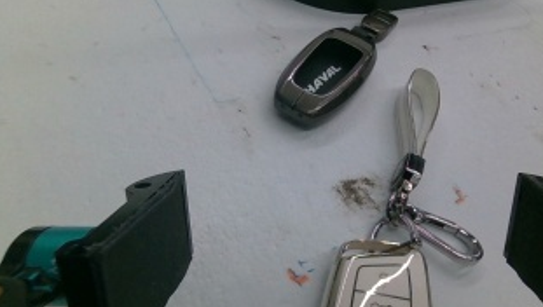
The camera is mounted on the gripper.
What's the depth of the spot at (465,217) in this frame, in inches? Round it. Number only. 7
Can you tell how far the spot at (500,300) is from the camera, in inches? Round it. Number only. 6
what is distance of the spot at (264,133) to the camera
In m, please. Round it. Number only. 0.20
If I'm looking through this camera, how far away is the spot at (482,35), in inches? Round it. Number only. 12
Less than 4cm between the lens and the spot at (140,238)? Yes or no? No.
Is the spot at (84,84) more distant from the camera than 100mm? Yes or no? Yes.
